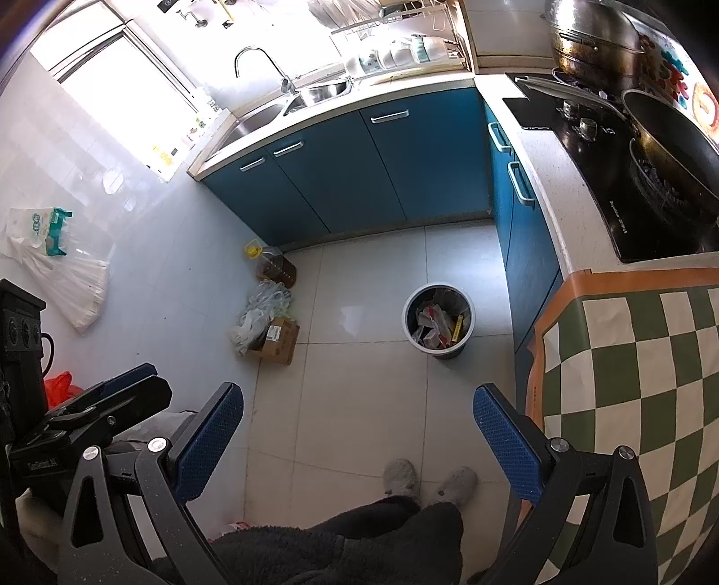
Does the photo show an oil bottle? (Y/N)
Y
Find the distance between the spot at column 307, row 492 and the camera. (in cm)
It's roughly 99.3cm from the lens.
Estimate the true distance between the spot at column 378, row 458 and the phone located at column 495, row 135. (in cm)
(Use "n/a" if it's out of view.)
n/a
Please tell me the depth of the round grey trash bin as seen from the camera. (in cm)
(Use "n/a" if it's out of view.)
95.1cm.
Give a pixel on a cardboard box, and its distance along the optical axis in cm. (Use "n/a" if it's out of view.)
column 277, row 340, 120.2cm
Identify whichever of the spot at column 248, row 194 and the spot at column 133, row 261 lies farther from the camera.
That would be the spot at column 248, row 194.
